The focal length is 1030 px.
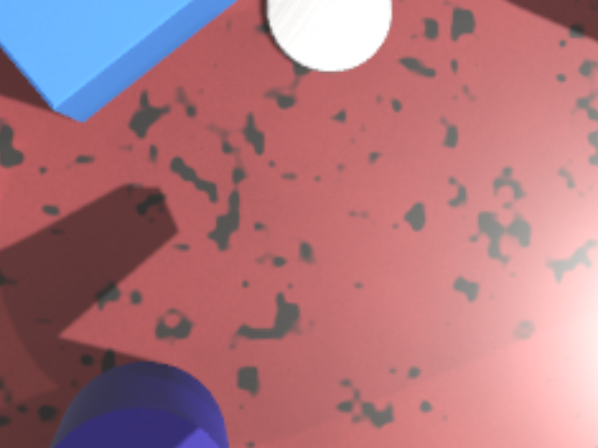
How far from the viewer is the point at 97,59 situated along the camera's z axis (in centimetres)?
14.4

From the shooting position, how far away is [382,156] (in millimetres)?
198

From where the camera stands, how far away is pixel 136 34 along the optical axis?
14.5 cm

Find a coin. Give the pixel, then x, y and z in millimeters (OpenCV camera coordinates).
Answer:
(329, 8), at (6, -41, 193)

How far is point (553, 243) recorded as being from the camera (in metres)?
0.203

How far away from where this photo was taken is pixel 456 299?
0.201 m

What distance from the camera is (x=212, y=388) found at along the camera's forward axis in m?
0.197

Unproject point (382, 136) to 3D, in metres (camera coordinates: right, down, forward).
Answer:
(0.016, -0.017, 0.198)

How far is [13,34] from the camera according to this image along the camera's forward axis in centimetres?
14.3

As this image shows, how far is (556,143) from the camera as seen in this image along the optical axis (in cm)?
20.2

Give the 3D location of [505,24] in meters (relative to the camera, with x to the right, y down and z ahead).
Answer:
(0.041, -0.039, 0.199)
